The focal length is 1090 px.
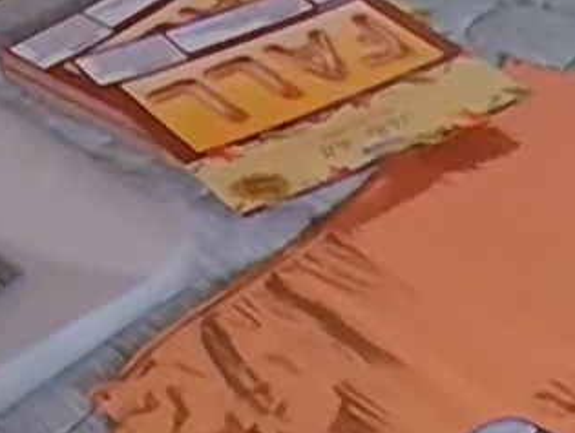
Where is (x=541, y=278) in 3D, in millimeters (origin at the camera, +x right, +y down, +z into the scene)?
(175, 44, 784)

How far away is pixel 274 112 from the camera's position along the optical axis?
581 millimetres

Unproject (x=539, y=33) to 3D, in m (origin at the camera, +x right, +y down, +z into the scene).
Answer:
(0.152, -0.111, 0.695)

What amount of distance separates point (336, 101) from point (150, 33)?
0.122 m

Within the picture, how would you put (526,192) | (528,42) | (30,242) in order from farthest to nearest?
(526,192), (528,42), (30,242)

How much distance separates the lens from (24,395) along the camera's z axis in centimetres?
44.1

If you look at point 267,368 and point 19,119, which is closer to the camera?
point 267,368

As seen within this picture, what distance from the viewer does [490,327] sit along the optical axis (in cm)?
79.2

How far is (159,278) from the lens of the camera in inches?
19.09

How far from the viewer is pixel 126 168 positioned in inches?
21.86

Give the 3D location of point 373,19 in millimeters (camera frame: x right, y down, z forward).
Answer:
(49, -115, 657)

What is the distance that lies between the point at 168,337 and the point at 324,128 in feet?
0.518

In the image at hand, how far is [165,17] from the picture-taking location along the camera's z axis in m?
0.649

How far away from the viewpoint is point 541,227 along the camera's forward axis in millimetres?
783

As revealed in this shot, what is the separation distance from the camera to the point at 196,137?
553 mm

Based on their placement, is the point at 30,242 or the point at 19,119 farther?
the point at 19,119

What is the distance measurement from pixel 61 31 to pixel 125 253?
190mm

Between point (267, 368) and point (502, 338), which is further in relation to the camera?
point (502, 338)

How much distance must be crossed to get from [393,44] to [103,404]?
0.975ft

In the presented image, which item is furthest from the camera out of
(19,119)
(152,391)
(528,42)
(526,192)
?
(526,192)

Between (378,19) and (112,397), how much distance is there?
314 millimetres

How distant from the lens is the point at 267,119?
1.883 feet

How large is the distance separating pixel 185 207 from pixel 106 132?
79 millimetres
